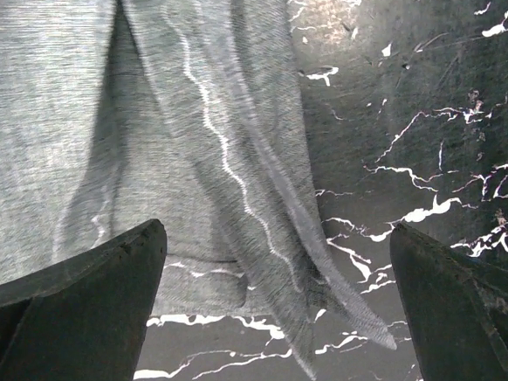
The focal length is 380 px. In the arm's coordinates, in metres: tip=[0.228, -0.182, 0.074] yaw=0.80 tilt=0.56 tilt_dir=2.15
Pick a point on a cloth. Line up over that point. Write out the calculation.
Cloth: pixel (111, 109)
Going straight down, the gripper lands at: (265, 186)
Error right in the image ≈ -0.075 m
Error up in the image ≈ 0.039 m
Image right, in the arm's axes = (cos(yaw), sin(yaw)) = (cos(0.80), sin(0.80)) = (0.697, 0.717)
Image up, in the arm's axes = (-sin(yaw), cos(yaw)) = (-0.717, 0.697)
Move = error right × image right + error up × image up = -0.075 × (0.697, 0.717) + 0.039 × (-0.717, 0.697) = (-0.080, -0.027) m
Goal = tip + move = (0.228, -0.182) + (-0.080, -0.027) = (0.148, -0.209) m
Length of the move = √((-0.080)² + (-0.027)²) = 0.084 m
Lined up already (within 0.02 m)? 0.084 ≥ 0.02, so no
